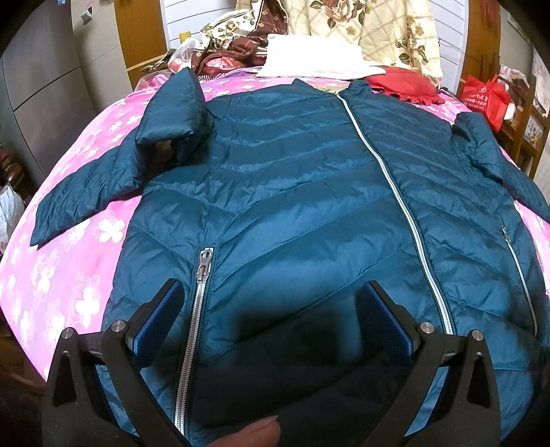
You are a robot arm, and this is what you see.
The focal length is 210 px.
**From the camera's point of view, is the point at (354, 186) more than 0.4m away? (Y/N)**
N.

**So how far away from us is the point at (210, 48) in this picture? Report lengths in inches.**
21.4

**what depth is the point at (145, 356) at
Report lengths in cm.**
6.1

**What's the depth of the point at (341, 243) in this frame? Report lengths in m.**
0.128

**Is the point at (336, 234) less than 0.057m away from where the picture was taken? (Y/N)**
N.

